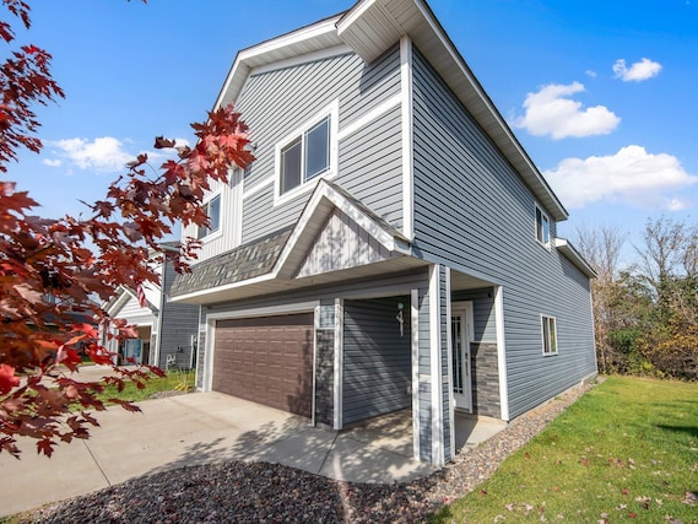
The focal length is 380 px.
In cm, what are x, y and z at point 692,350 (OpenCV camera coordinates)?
(1459, 374, 1615)

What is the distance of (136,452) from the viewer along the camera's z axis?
6004 millimetres

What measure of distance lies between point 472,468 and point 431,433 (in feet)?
2.29

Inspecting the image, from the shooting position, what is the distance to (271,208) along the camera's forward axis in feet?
28.8

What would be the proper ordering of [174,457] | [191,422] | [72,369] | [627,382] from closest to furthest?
[72,369] < [174,457] < [191,422] < [627,382]

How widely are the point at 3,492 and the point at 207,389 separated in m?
7.07

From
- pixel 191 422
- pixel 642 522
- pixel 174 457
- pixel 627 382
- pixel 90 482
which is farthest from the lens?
pixel 627 382

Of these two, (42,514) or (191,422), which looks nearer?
(42,514)

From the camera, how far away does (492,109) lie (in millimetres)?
7769

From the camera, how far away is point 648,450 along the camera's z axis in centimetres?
603

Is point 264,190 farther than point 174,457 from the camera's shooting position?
Yes

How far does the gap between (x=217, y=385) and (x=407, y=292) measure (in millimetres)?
7748

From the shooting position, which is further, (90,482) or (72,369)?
(90,482)

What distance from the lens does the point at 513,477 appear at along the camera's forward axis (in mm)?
4911

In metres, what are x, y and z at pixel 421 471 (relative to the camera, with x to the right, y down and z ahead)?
(0.97, 2.82, 5.11)

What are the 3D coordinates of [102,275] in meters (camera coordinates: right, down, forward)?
(-1.17, 0.06, 1.79)

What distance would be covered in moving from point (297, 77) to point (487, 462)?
8226mm

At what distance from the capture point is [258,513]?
13.0 ft

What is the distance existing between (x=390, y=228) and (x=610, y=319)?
20752 mm

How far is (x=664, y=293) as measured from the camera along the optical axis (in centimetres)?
1846

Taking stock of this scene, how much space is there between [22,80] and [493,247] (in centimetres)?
784

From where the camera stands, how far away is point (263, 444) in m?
6.23

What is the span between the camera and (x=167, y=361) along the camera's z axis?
16.1m
